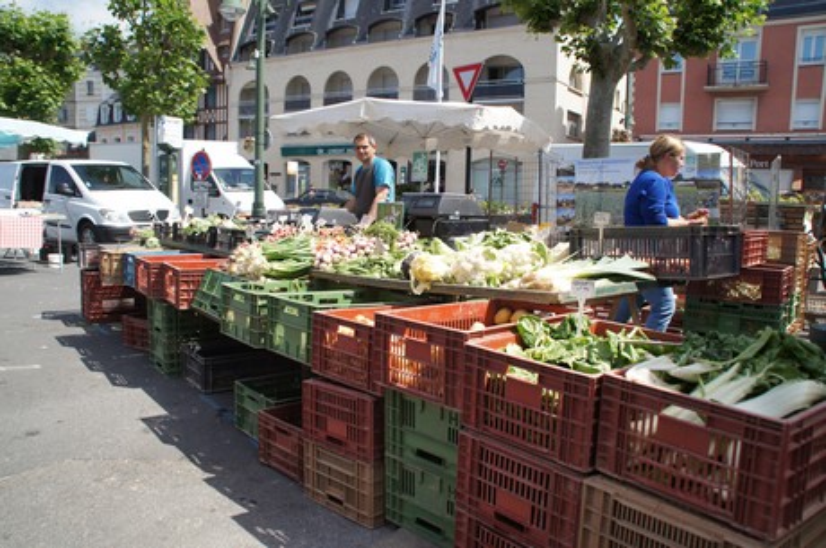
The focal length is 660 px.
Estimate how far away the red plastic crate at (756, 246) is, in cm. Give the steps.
Edges: (753, 229), (753, 266)
Actual size ≈ 31.6 cm
Size in pixels = 266 − 229 = 37 px
Depth = focal length × actual size ÷ size in pixels = 660 × 31.6 ÷ 37 = 563.7 cm
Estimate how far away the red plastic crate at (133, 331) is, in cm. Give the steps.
Edges: (135, 316), (135, 349)
Actual size ≈ 34.7 cm
Size in pixels = 349 − 316 = 33 px
Depth = focal length × actual size ÷ size in pixels = 660 × 34.7 ÷ 33 = 694.0 cm
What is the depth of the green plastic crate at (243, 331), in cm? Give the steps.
Edges: (220, 328), (266, 328)
Actual size ≈ 30.5 cm
Size in pixels = 266 − 220 = 46 px
Depth = focal length × actual size ÷ size in pixels = 660 × 30.5 ÷ 46 = 437.6 cm
